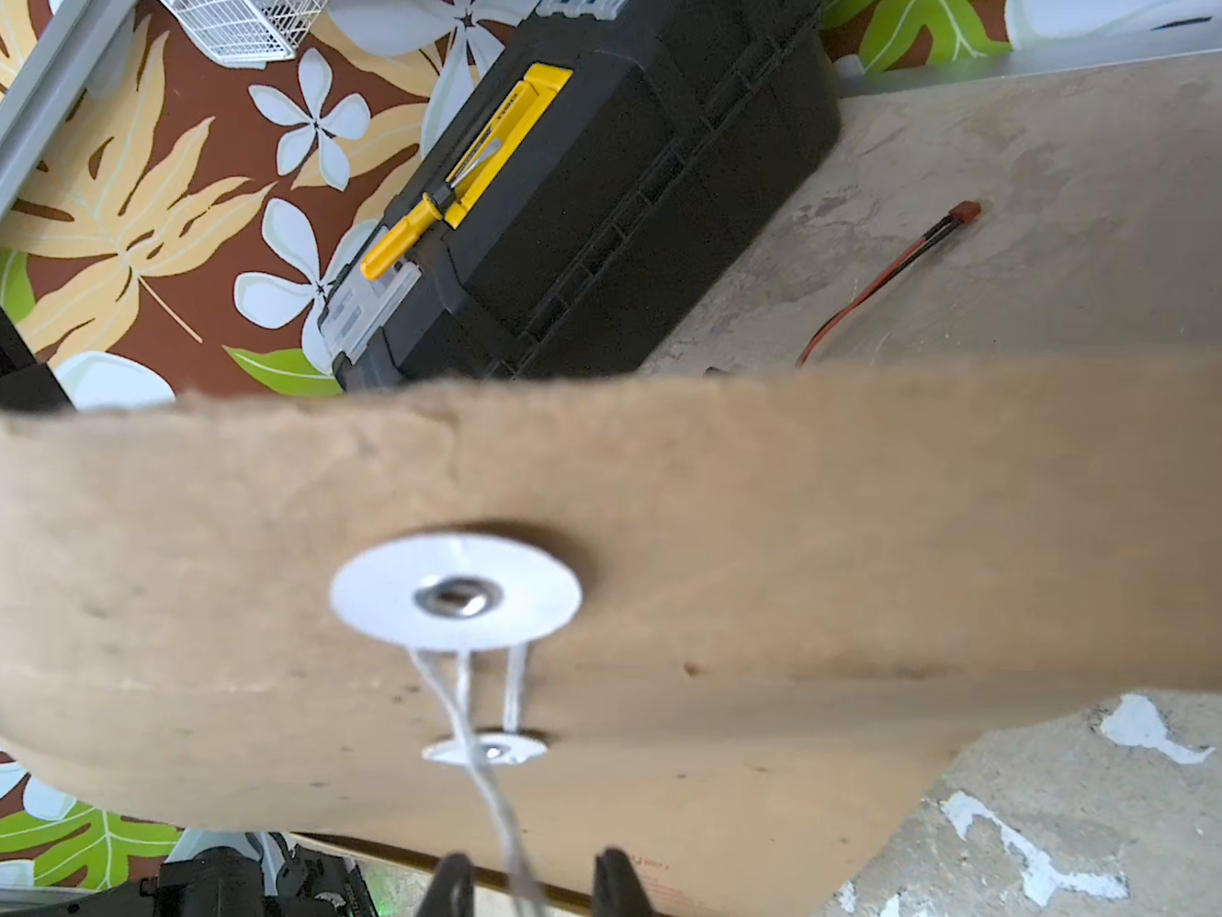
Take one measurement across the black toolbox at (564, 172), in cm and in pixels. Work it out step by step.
Real size ≈ 23.4 cm
Endpoints: (473, 93), (704, 294)
Apparent size = √((704 - 473)² + (294 - 93)²) = 306 px
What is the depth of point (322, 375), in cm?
62.6
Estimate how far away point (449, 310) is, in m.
0.423
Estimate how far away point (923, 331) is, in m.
0.373
